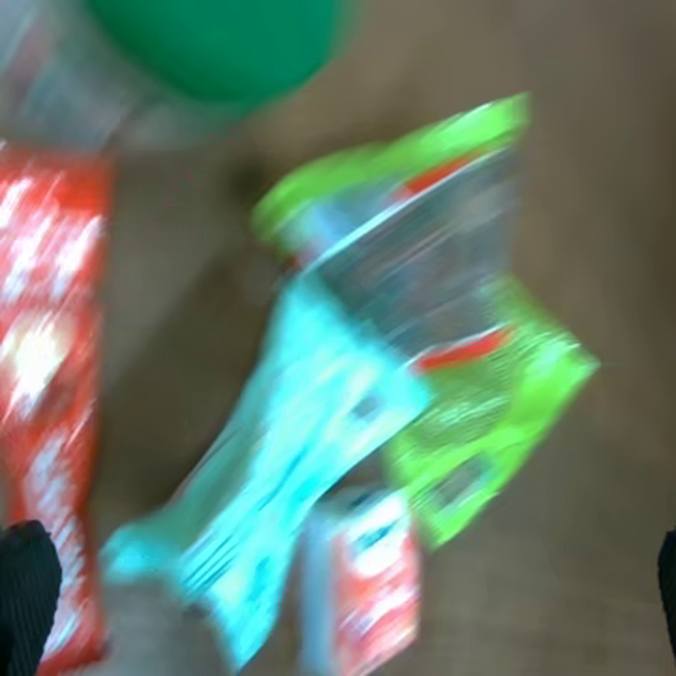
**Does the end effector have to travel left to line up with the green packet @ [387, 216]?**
nope

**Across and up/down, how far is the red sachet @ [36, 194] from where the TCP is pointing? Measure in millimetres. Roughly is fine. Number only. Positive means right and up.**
[-99, +31]

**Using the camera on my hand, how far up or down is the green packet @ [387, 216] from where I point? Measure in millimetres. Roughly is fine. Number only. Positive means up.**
+7

